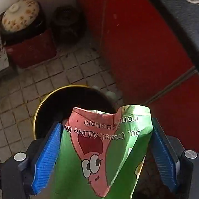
**Question:** For this image, determine the depth of the surface at (198, 10). Give it in millimeters.
**Answer:** ~240 mm

**Question:** Looking at this photo, what's the depth of the green cartoon snack bag at (102, 174)? Give it in millimeters.
**Answer:** ~87 mm

**Question:** Which one is deeper in the image, the surface at (27, 117) or the clay pot at (23, 18)?
**Answer:** The surface at (27, 117)

**Question:** If you measured from the camera, would the surface at (37, 80) or the surface at (60, 193) be closer?
**Answer:** The surface at (60, 193)

**Question:** What is the direct line distance between the green cartoon snack bag at (102, 174) and the clay pot at (23, 18)? Give it in millimeters.
**Answer:** ~854 mm

**Question:** what is distance of the surface at (106, 131) to the camera
Give it in millimeters.
**Answer:** ~101 mm

**Question:** Let me know the depth of the surface at (109, 138). Give it in millimeters.
**Answer:** ~97 mm

